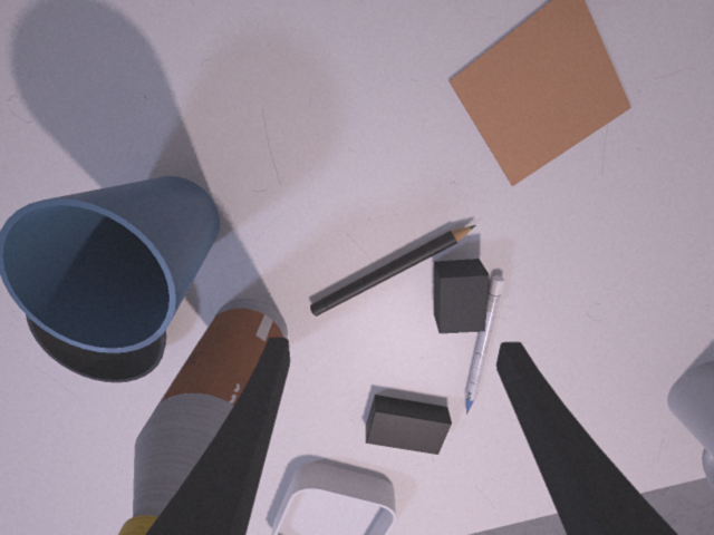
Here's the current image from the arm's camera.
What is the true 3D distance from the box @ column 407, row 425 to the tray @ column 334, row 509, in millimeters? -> 162 mm
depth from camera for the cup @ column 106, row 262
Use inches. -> 9.5 in
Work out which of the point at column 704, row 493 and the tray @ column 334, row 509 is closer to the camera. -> the tray @ column 334, row 509
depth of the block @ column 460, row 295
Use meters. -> 0.270 m
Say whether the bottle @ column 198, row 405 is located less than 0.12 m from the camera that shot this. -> no
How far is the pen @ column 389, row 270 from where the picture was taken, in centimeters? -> 28.1 cm
